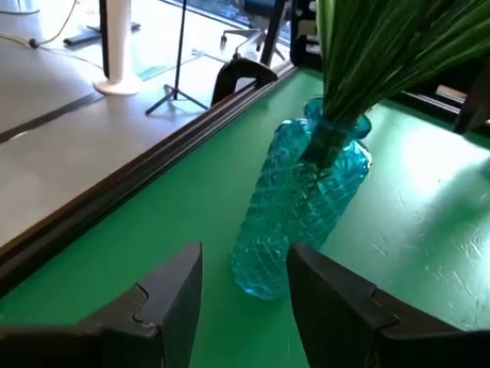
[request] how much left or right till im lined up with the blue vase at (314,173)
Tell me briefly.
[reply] Close to 36 mm to the right.
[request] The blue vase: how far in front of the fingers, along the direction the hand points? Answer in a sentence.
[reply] I'd say 62 mm.
